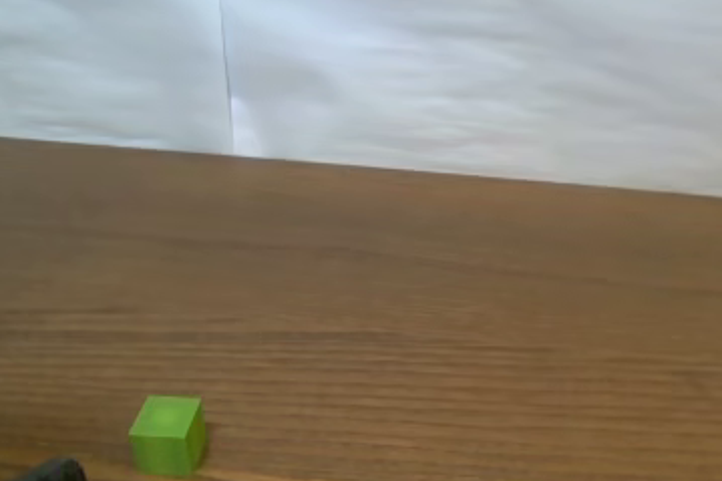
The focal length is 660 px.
(1) Before I do anything, I need to know how wide the green cube at (165, 433) is. Tell me briefly.
Solution: Best guess: 34 millimetres.
